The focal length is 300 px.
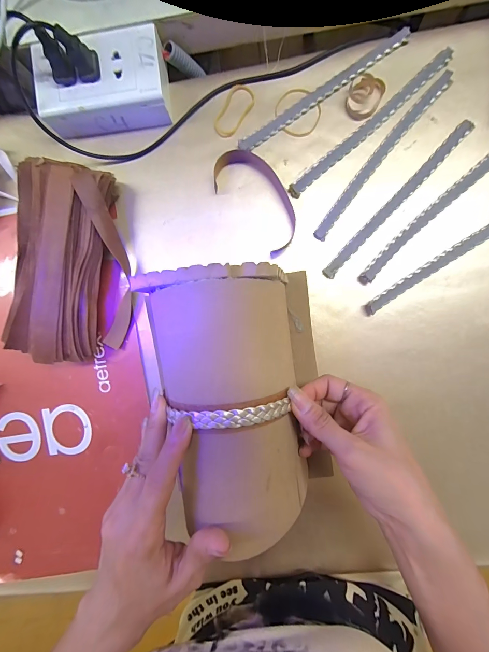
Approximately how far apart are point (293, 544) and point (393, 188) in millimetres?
378

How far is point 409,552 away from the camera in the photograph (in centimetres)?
21.0

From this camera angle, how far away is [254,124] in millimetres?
301

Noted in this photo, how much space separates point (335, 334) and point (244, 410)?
0.146 metres

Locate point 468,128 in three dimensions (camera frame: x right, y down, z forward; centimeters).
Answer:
(21.2, -18.7, 28.0)

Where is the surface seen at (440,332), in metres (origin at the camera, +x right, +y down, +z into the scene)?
(0.192, 0.007, 0.291)

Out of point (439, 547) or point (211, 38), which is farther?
point (211, 38)

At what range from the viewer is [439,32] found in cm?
28.3

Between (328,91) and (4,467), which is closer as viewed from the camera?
(328,91)

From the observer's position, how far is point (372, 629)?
0.266 meters

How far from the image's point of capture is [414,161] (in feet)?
0.951

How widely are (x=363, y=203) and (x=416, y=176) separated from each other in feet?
0.185

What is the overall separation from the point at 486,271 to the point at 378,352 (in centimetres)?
12.6

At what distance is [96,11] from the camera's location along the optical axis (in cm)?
28.0

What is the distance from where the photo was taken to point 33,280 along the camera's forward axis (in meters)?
0.275

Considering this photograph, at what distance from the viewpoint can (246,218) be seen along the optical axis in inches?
12.01

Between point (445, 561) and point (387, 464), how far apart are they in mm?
76

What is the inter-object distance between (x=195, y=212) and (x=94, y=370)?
19.9 cm

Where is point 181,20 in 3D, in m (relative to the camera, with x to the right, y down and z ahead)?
(-0.059, -0.284, 0.276)

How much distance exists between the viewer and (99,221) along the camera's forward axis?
280mm

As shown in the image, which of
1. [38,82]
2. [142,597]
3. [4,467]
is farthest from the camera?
[4,467]

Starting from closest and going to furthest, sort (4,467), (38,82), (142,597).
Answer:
(142,597) → (38,82) → (4,467)
